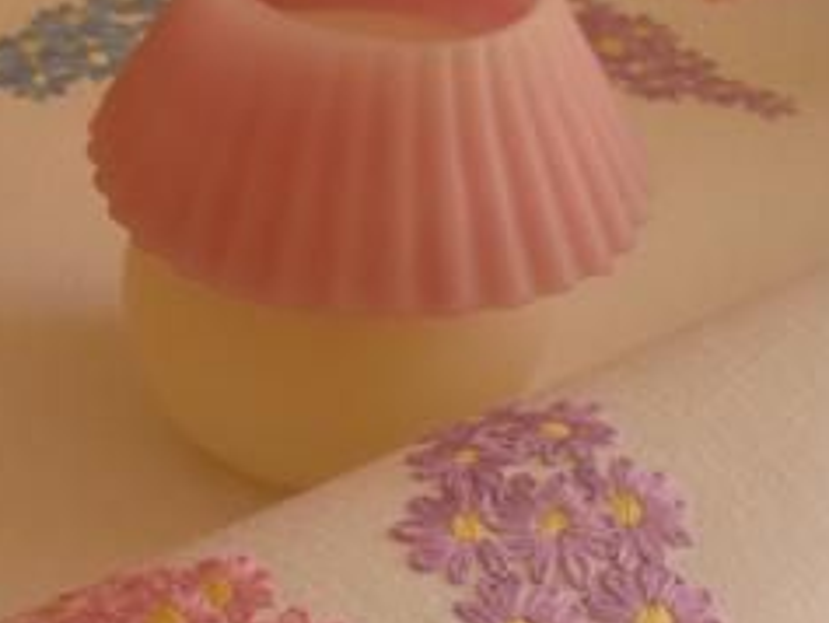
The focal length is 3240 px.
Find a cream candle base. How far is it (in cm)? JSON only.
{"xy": [316, 372], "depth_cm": 35.8}
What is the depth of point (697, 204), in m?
0.432
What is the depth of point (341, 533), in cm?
32.6
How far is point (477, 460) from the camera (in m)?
0.335
